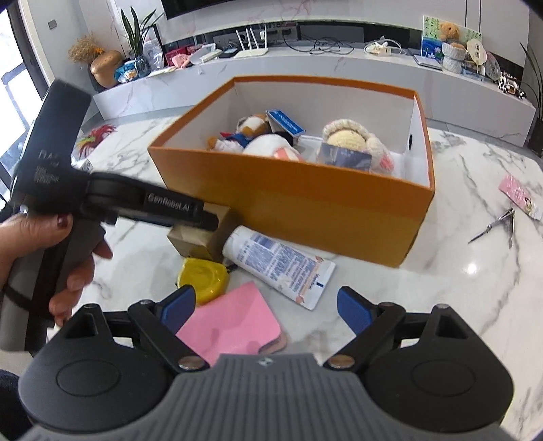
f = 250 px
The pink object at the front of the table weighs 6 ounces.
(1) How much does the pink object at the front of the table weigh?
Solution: The pink object weighs 6 ounces.
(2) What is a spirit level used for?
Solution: A spirit level is used to check whether a surface is perfectly horizontal or vertical.
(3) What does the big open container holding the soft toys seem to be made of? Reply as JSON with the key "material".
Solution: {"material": "cardboard"}
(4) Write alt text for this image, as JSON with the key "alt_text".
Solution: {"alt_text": "A black gripper above a marbled tabletop with small colourful objects and an open box of toys"}
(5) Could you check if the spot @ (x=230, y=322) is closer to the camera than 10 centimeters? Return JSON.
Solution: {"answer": false}
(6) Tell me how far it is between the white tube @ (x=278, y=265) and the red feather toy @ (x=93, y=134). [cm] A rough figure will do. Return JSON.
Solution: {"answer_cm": 73}
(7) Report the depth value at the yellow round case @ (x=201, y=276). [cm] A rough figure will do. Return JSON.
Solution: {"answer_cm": 25}
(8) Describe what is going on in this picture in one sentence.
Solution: A hand and a black gripper are at a pale marbled table with a few small items on it and an open box of soft toys behind them.
